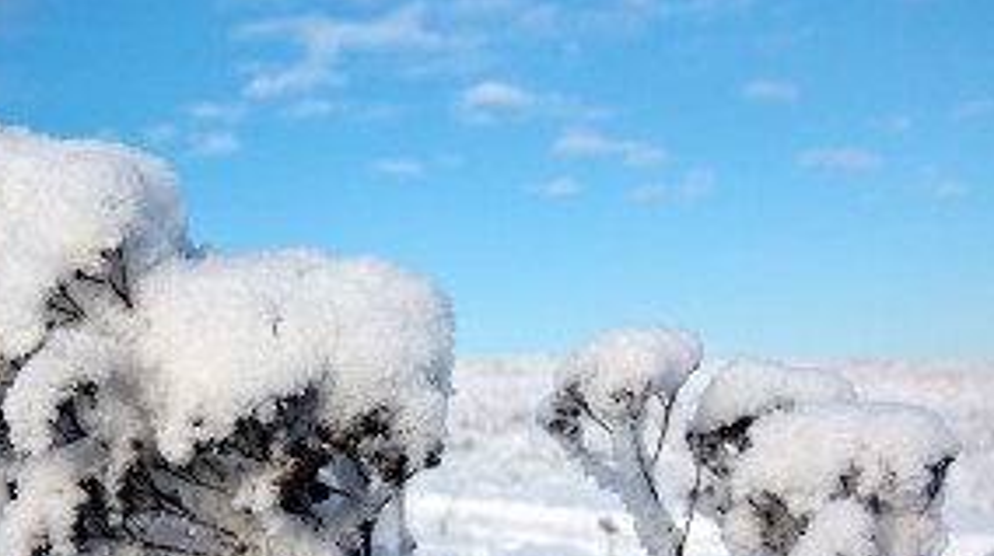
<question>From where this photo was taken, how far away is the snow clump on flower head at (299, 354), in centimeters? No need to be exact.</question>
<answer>Approximately 40 cm.</answer>
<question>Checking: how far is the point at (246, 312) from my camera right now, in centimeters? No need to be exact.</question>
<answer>Approximately 40 cm.</answer>
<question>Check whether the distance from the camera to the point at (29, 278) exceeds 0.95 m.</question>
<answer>No.</answer>
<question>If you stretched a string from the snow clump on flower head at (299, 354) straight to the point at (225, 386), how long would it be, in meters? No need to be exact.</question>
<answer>Approximately 0.02 m.</answer>
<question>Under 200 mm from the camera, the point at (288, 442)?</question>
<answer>No.</answer>
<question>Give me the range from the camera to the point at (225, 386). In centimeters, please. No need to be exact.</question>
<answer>Approximately 39 cm.</answer>
